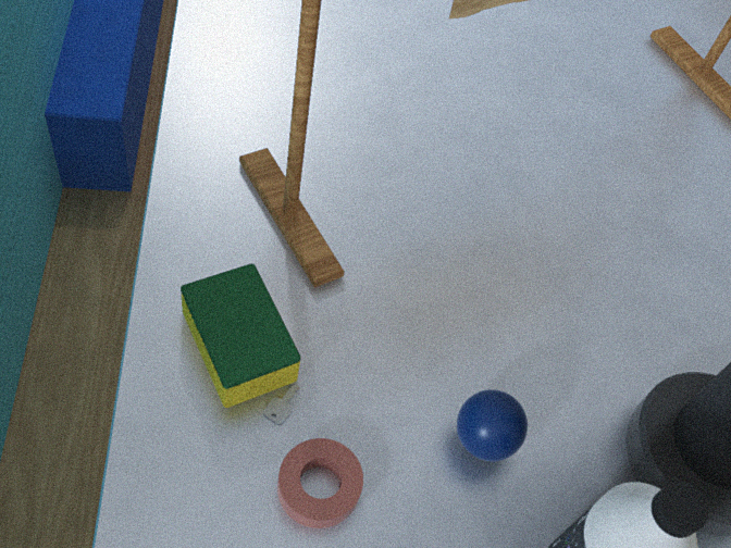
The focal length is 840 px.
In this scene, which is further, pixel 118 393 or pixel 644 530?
pixel 118 393

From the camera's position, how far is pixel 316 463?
0.65 metres

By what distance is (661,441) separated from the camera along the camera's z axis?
67.4 cm

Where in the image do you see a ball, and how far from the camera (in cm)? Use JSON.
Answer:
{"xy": [492, 425], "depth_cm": 64.1}

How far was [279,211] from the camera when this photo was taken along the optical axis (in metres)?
0.78

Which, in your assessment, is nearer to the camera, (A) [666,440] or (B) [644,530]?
(B) [644,530]

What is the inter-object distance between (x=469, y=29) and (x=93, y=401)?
1.05 m

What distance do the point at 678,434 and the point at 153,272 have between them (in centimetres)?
46.2

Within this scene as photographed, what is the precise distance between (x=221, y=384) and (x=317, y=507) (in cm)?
11.9

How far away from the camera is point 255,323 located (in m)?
0.68

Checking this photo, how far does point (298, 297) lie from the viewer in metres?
0.74

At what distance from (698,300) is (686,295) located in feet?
0.04

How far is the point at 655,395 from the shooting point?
27.47 inches

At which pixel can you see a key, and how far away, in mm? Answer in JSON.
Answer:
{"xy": [281, 407], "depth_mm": 681}

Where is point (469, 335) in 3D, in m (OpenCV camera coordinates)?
(0.093, 0.055, 0.747)

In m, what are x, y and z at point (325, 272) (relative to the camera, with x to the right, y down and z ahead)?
(-0.035, -0.001, 0.749)

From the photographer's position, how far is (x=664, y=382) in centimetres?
70.8

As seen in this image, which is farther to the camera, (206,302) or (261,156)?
(261,156)

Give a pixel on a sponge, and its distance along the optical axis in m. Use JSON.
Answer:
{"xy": [239, 334], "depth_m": 0.670}

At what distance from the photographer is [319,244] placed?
2.512 feet
